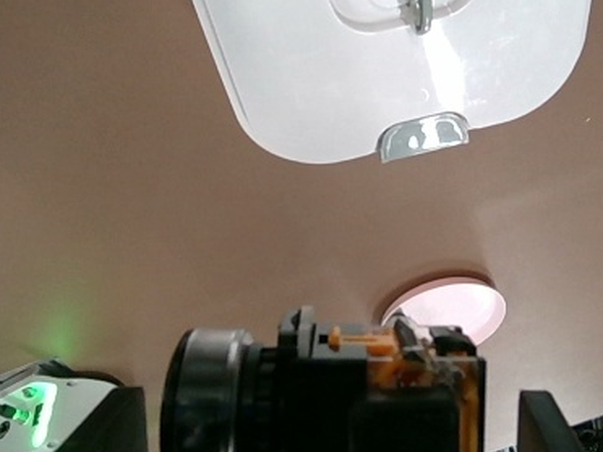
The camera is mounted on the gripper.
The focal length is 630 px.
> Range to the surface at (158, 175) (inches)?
It's roughly 24.5 in from the lens.
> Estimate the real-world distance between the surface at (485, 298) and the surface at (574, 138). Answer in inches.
About 10.5 in.
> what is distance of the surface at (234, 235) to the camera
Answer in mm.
Roughly 698 mm from the viewpoint.
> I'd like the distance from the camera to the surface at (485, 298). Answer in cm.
83.2 cm, roughly.
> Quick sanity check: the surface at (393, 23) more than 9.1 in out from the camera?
Yep.
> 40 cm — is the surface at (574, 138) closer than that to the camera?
Nope.
